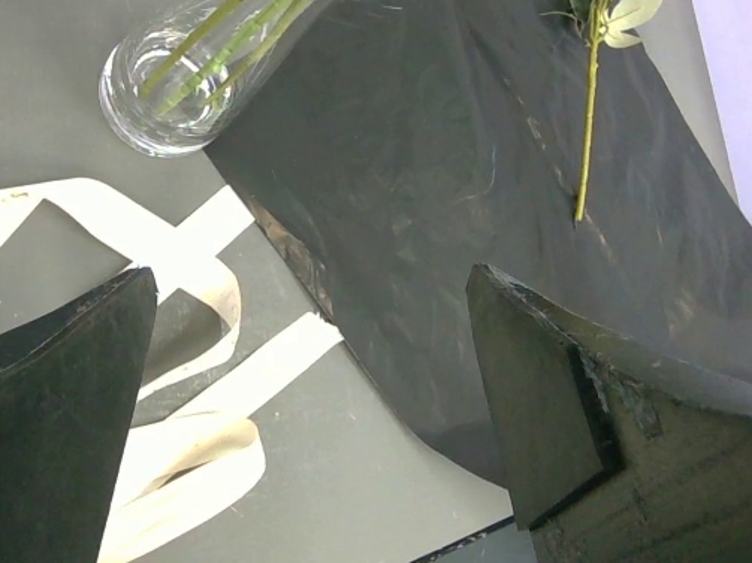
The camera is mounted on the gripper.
In a vertically flipped version of this photo, is the vase @ (169, 115) on the right or left?
Answer:
left
Is the vase @ (169, 115) lost if only the right half of the frame is kept?
Answer:
yes
